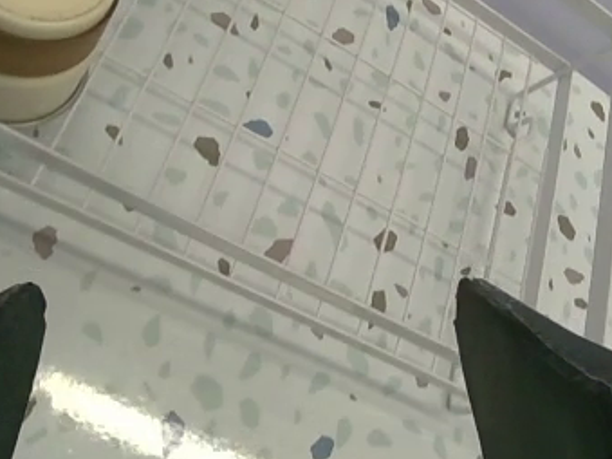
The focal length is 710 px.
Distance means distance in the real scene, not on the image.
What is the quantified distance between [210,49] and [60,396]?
0.22 metres

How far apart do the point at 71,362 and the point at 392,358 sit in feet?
0.59

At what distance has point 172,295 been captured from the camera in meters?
0.38

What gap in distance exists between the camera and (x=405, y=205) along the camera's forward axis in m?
0.48

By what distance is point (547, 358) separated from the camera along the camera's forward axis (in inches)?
3.94

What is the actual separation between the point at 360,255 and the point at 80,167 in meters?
0.21

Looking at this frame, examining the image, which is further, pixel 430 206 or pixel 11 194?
pixel 430 206

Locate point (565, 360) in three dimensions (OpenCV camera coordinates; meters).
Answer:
(0.036, 0.018, 0.099)

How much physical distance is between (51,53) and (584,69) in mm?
492

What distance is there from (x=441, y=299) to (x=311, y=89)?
0.16 metres

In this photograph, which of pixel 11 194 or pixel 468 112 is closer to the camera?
pixel 11 194

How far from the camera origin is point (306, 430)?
1.315 feet

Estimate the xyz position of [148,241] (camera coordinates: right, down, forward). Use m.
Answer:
(-0.082, 0.006, 0.367)

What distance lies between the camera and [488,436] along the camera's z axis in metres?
0.13

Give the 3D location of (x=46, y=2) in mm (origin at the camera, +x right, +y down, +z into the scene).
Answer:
(-94, -82, 247)

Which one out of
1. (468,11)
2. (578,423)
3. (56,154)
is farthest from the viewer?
(468,11)

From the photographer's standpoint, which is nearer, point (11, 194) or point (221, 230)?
point (11, 194)

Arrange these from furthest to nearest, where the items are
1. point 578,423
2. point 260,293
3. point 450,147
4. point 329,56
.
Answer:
point 450,147, point 329,56, point 260,293, point 578,423

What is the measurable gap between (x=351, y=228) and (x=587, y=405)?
0.36 metres

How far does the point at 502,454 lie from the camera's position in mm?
121

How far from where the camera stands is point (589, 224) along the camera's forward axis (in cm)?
56.3

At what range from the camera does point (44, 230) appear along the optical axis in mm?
356

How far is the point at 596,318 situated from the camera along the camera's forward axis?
0.39 metres
